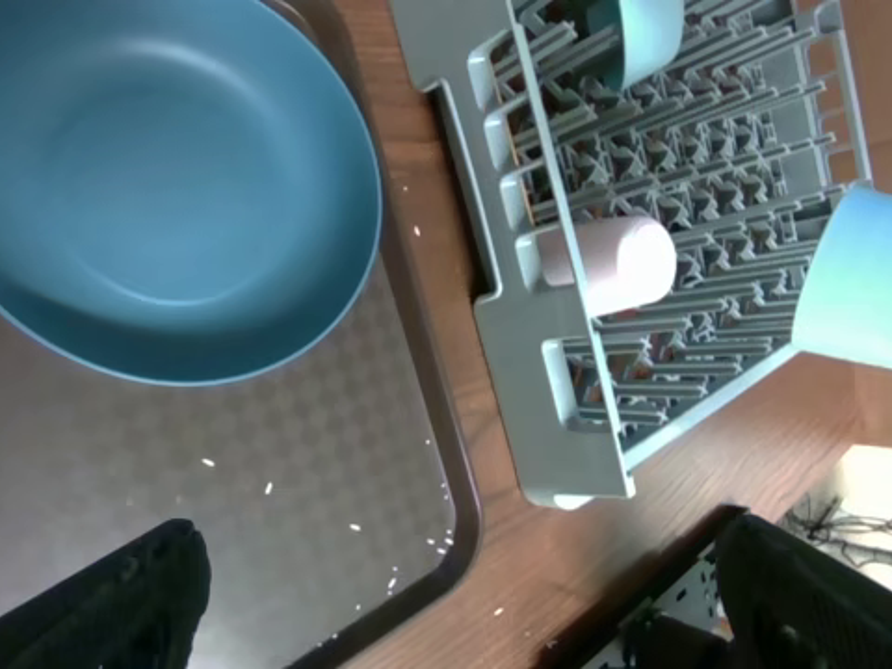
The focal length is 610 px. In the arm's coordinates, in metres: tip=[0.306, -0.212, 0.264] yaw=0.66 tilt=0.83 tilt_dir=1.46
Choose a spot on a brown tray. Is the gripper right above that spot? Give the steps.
Brown tray: at (34, 456)
Spot straight below the gripper: (139, 439)
Offset right in the image ≈ -0.044 m
Offset up in the image ≈ -0.006 m
Image right, in the arm's axes = (cos(yaw), sin(yaw)) = (cos(0.66), sin(0.66)) = (0.790, 0.613)
Image up, in the arm's axes = (-sin(yaw), cos(yaw)) = (-0.613, 0.790)
Move = offset right × image right + offset up × image up = -0.044 × (0.790, 0.613) + (-0.006) × (-0.613, 0.790) = (-0.031, -0.032) m
Target = tip + move = (0.306, -0.212) + (-0.031, -0.032) = (0.275, -0.244) m
Distance to move = √((-0.031)² + (-0.032)²) = 0.045 m
Lined up (within 0.02 m)? 0.045 ≥ 0.02, so no
